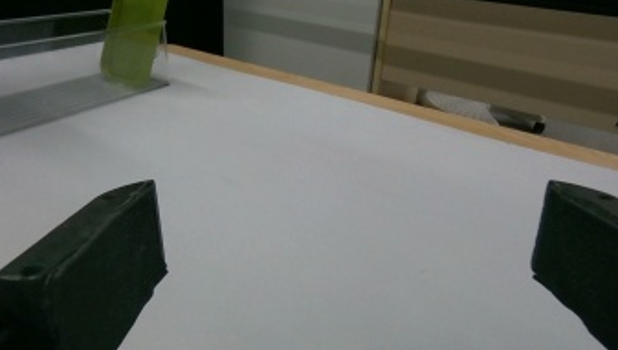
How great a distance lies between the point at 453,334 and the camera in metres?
0.192

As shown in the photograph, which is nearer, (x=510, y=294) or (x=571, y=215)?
(x=571, y=215)

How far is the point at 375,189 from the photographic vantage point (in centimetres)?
30.0

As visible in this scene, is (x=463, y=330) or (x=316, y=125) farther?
(x=316, y=125)

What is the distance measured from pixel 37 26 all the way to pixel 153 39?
10.6 cm

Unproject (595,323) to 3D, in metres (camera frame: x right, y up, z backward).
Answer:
(0.058, -0.030, -0.080)

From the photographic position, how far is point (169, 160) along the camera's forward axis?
1.050 ft

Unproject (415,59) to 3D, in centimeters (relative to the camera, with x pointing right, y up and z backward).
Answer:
(39.3, 42.8, -146.5)

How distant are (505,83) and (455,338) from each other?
53.13 inches

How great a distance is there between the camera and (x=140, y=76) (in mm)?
439

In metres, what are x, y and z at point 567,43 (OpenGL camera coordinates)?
(0.786, 0.402, -1.194)

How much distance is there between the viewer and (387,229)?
0.849ft

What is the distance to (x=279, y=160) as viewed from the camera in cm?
33.1

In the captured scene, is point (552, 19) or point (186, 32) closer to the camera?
point (552, 19)

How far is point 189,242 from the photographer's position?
23.8 cm

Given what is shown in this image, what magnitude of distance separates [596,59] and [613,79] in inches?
3.03

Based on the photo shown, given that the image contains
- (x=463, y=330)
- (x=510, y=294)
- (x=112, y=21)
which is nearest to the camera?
(x=463, y=330)

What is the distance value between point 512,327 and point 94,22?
48.7 cm

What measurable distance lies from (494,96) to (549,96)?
16.7 cm

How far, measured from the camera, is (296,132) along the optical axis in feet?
1.245

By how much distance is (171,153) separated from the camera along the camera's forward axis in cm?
33.2

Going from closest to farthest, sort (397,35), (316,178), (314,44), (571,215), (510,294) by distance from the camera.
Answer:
(571,215) < (510,294) < (316,178) < (397,35) < (314,44)

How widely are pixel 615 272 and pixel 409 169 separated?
0.259 meters
